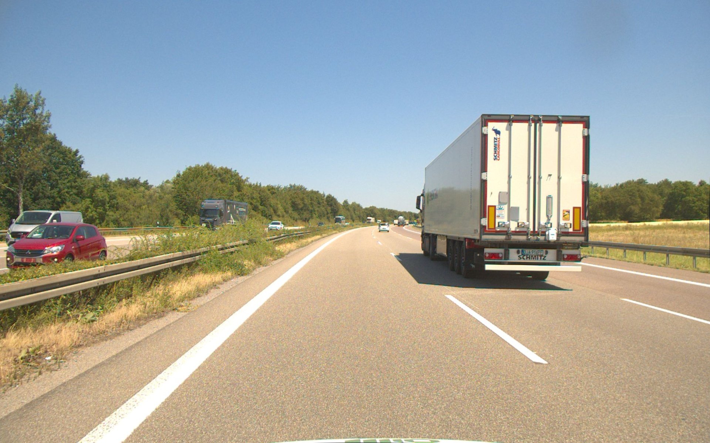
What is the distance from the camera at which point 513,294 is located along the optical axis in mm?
13150

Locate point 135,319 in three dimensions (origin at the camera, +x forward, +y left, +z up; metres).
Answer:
(9.01, 3.40, -1.46)

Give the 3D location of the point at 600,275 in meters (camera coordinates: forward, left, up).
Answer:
(18.41, -7.40, -1.70)

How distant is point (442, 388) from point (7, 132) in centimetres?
4988

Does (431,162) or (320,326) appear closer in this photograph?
(320,326)

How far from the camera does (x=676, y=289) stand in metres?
14.6

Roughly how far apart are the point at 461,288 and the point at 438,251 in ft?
31.6

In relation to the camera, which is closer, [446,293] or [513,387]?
[513,387]

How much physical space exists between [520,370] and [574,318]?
4.28 m

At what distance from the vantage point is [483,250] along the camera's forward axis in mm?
15636

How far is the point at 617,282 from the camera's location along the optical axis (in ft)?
52.8

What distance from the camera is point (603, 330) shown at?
8761mm

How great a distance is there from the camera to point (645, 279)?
17.5m

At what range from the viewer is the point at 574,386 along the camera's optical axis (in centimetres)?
576

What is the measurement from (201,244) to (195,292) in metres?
4.04

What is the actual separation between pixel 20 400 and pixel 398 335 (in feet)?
14.7

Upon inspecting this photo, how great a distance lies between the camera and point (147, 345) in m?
7.31

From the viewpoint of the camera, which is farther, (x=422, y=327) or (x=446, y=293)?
(x=446, y=293)

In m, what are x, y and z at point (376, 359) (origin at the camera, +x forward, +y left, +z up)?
(6.65, -0.18, -1.51)

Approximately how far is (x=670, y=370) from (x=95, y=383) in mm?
5816

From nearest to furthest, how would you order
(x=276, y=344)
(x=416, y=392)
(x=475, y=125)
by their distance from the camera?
1. (x=416, y=392)
2. (x=276, y=344)
3. (x=475, y=125)

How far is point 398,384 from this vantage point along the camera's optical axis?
567cm

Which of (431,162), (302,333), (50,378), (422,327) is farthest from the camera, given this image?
(431,162)
